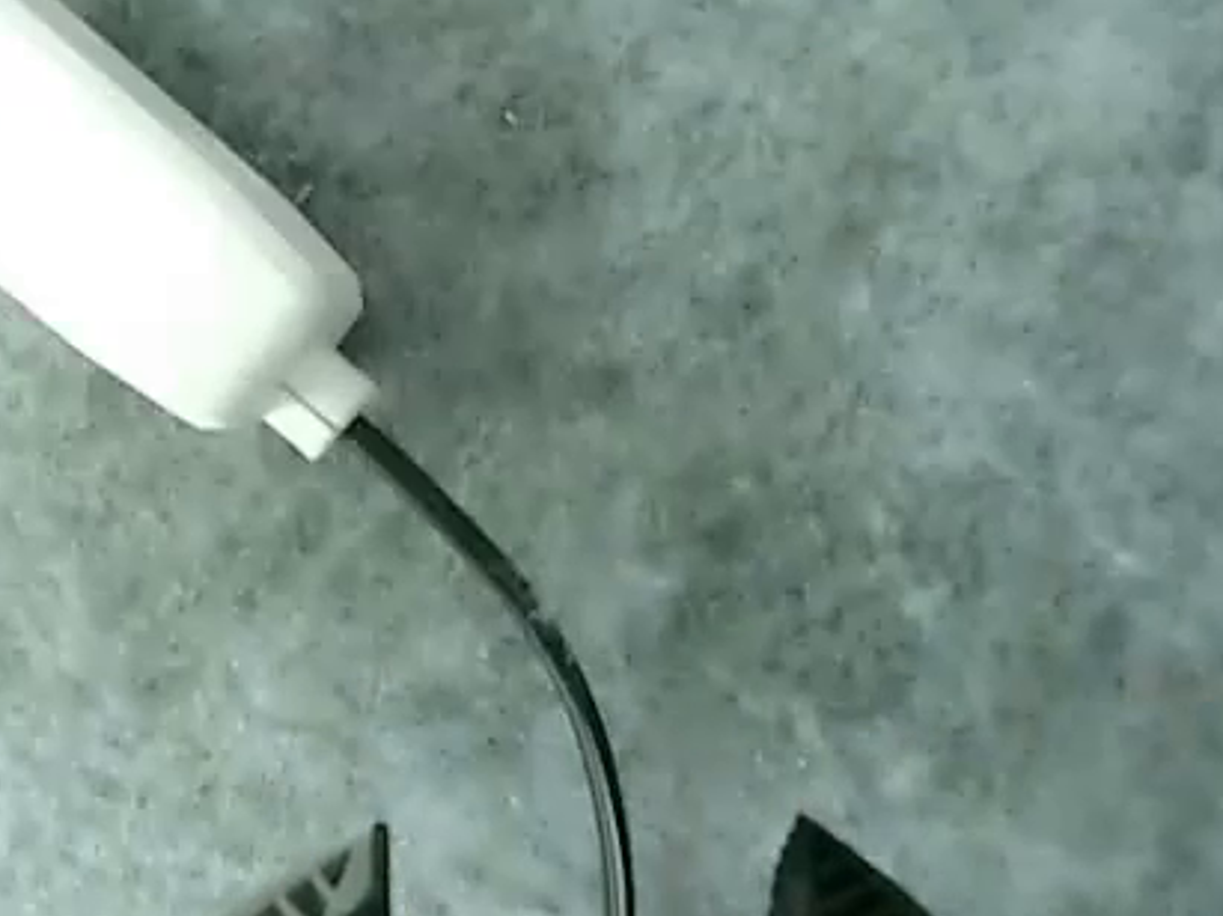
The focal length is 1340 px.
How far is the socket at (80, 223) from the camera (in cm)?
13.2
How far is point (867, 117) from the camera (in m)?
0.136
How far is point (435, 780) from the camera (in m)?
0.158
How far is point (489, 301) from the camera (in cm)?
14.6
